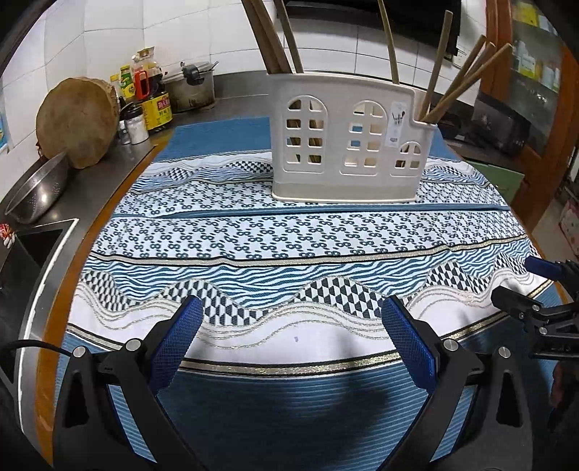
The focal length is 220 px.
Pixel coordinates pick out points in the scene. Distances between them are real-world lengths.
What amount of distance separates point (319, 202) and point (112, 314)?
25.8 cm

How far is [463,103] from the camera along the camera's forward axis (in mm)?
838

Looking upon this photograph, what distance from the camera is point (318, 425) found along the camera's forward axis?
0.109 meters

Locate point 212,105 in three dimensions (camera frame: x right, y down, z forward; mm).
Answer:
(-310, -504, 731)

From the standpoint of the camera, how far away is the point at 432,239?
0.221m

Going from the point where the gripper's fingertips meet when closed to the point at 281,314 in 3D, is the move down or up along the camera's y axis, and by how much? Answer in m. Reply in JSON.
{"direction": "down", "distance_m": 0.029}

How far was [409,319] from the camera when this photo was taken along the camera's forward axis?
0.276ft

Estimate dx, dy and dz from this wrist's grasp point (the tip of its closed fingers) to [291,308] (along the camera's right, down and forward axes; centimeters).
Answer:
(0.0, 2.5, 4.3)

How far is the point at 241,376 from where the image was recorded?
134 mm

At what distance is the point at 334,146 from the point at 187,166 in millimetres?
253

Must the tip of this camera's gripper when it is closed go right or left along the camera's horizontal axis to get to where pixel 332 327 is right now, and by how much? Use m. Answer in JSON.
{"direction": "right", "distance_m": 0.032}

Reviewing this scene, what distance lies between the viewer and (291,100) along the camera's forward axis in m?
0.181

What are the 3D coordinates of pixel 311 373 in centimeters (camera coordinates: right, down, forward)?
(1.3, 9.9, 13.7)

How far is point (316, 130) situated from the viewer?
0.659ft

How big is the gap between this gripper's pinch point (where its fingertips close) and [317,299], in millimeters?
57

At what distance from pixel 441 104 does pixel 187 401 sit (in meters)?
0.354

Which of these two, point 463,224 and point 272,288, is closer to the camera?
point 272,288

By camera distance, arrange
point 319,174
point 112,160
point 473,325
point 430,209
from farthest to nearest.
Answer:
1. point 112,160
2. point 430,209
3. point 319,174
4. point 473,325

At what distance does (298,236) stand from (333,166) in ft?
0.275

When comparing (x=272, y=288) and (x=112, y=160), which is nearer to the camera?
(x=272, y=288)

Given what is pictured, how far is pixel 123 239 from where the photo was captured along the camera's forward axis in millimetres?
215

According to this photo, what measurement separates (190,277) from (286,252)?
9.5 cm

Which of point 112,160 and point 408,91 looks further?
point 112,160

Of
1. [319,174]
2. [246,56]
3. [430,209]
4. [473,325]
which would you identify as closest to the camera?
[473,325]

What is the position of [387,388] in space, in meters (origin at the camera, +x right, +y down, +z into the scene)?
(0.070, 0.113, 0.124)

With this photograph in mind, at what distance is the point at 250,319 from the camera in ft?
0.546

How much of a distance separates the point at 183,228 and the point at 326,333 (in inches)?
7.26
